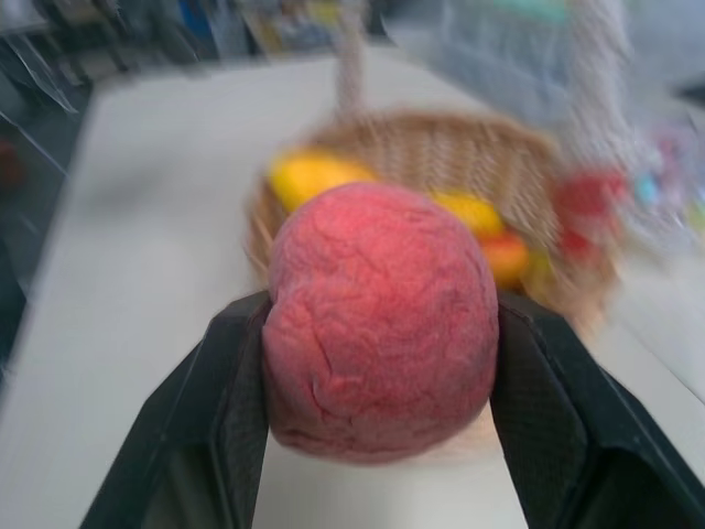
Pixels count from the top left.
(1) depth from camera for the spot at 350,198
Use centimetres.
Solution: About 8.7 cm.
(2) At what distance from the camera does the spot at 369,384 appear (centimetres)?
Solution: About 7.1 cm.
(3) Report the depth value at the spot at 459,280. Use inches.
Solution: About 3.1 in.
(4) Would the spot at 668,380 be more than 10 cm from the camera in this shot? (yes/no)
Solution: Yes.
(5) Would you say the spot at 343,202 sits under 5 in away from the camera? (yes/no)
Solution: Yes.
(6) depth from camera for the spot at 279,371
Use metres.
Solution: About 0.075 m.
